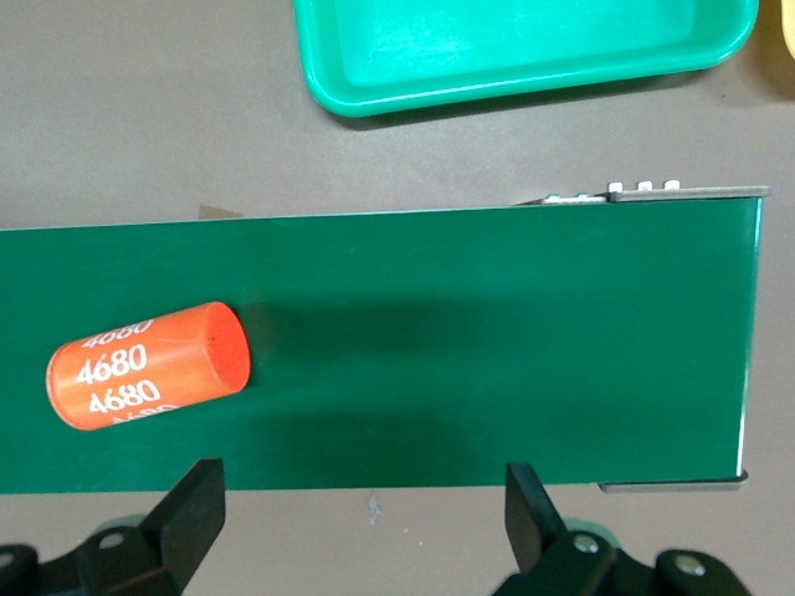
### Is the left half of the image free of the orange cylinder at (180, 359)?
no

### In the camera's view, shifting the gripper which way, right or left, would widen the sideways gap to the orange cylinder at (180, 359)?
right

